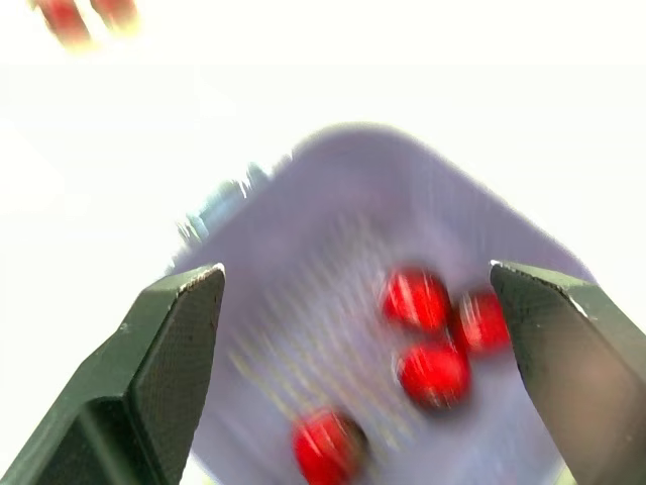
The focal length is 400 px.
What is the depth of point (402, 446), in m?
0.18
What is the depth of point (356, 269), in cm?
21.6
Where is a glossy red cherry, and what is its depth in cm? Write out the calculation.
Location: (328, 442)
Endpoints: (293, 447), (366, 447)
Span in the image = 366 − 293 = 73 px
Physical span ≈ 3.3 cm
Distance = focal length × physical span / span in the image = 400 × 3.3 / 73 = 18.1 cm
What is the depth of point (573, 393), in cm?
6.8
